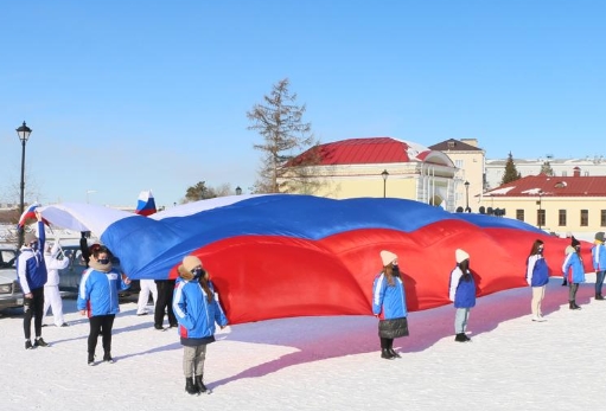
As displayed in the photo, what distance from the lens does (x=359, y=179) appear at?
57.6 m

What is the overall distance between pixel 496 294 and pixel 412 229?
269 inches

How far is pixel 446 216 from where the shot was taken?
16277 mm

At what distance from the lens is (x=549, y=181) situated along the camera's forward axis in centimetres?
7428

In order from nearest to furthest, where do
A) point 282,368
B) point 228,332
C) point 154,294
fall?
point 282,368
point 228,332
point 154,294

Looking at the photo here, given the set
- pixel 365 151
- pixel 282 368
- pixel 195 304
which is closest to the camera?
pixel 195 304

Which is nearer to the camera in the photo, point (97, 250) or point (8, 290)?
point (97, 250)

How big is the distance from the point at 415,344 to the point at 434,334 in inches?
43.2

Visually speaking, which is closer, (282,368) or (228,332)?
(282,368)

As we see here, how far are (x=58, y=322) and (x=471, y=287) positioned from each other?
28.1ft

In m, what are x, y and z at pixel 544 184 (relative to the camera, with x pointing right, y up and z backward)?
(26.60, 2.35, -74.24)

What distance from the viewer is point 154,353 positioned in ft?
39.3

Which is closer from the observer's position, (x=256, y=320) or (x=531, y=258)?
(x=256, y=320)

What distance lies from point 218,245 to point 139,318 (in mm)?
6113

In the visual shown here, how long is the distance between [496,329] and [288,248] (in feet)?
18.0

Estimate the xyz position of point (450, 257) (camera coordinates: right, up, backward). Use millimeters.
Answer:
(3062, -1087, -14134)

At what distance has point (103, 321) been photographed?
435 inches

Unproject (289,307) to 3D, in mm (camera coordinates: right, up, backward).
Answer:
(-202, -1591, -10691)

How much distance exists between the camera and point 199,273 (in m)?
9.24

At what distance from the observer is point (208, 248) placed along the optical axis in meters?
10.8

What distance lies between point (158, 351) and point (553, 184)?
6837 centimetres

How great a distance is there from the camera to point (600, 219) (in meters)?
70.4

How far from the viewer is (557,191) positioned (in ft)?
236
